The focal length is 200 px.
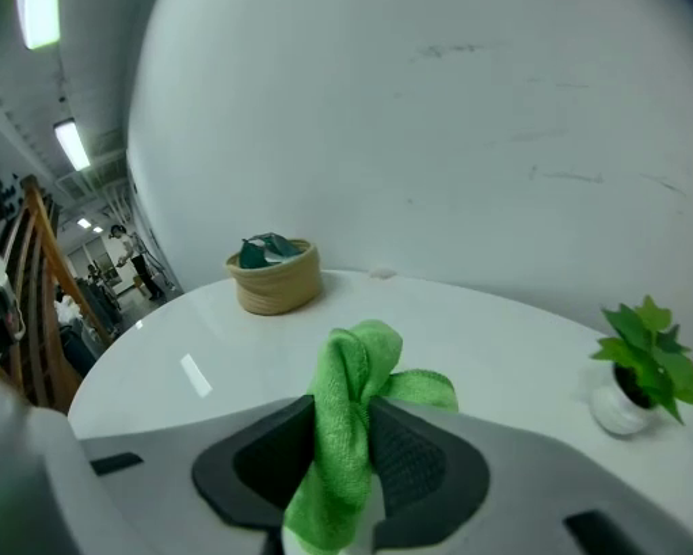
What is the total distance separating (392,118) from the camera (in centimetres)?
23.7

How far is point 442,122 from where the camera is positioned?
20.7 centimetres

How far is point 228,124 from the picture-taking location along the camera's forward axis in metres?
0.417

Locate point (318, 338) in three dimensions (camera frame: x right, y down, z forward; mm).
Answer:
(-36, 78, 251)

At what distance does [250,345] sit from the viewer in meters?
0.262

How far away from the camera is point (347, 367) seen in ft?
0.351

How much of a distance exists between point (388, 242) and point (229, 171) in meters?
0.501

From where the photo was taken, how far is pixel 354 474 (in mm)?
76

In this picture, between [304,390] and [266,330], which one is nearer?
[304,390]

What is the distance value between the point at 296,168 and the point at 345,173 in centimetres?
11.5

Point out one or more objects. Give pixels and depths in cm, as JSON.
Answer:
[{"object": "bright green cloth", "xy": [345, 424], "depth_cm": 8.7}]

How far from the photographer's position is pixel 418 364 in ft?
0.617

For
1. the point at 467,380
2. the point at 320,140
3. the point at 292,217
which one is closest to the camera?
the point at 467,380

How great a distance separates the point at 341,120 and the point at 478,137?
19.6 cm

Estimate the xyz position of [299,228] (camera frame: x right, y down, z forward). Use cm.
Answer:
(-10.5, -10.9, 44.3)

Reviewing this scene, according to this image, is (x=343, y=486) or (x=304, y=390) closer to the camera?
(x=343, y=486)

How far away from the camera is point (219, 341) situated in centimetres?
28.3

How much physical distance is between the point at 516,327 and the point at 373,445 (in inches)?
8.51
